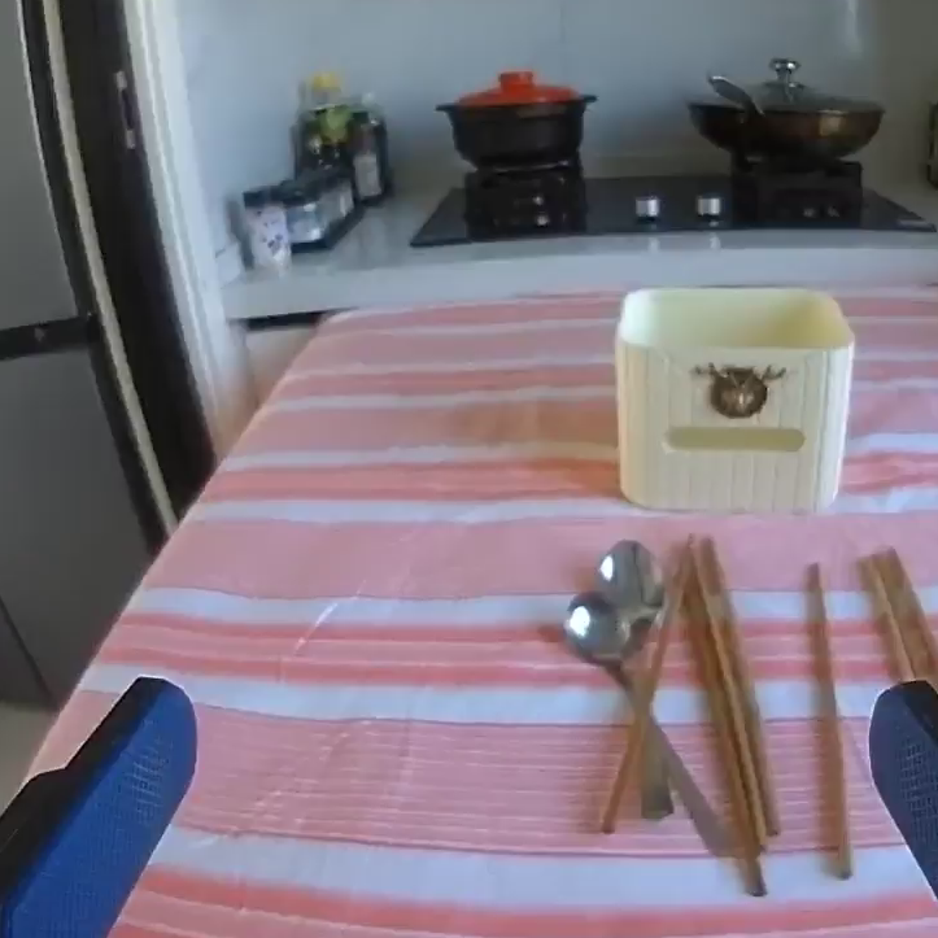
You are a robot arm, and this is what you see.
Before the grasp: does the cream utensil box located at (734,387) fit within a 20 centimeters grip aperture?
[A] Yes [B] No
[A] Yes
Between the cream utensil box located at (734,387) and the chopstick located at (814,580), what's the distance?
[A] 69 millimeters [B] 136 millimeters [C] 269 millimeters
[B] 136 millimeters
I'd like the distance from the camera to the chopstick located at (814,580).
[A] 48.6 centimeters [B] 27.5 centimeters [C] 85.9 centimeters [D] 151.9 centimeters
[A] 48.6 centimeters
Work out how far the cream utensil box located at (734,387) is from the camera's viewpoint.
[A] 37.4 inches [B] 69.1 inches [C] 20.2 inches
[C] 20.2 inches
